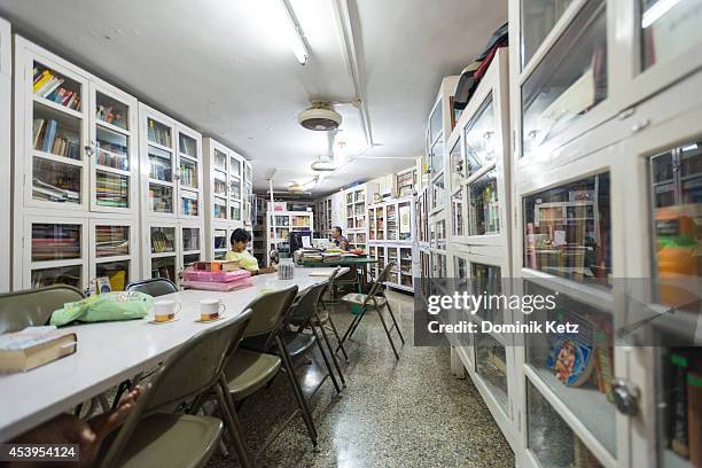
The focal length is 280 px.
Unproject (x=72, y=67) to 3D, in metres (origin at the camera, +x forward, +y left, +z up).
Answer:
(2.02, 1.99, 1.20)

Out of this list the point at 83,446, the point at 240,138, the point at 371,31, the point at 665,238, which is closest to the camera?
the point at 665,238

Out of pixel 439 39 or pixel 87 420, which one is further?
pixel 439 39

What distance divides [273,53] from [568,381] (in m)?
2.48

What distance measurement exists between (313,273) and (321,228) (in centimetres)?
626

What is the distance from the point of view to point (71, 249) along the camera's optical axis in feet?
6.83

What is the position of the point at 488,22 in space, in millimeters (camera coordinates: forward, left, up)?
(1779, -864, 1334)

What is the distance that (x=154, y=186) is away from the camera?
2.91 metres

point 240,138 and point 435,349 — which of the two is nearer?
point 435,349

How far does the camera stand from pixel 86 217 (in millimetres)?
2152

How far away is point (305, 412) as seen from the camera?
1447mm

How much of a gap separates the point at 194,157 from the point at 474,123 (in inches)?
127

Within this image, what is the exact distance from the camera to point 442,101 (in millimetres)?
2291

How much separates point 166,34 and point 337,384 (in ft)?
8.59

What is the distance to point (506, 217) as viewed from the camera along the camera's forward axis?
114 cm

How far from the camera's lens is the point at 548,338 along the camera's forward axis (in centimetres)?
103

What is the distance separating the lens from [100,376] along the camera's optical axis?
67 centimetres

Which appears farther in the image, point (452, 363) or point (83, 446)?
point (452, 363)

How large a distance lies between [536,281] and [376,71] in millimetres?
2063

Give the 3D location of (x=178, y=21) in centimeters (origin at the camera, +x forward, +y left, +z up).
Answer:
(174, 107, 131)

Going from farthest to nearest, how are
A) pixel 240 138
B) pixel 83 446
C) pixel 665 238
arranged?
pixel 240 138
pixel 83 446
pixel 665 238

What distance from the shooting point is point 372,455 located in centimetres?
135

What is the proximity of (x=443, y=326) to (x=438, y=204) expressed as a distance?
1.10m
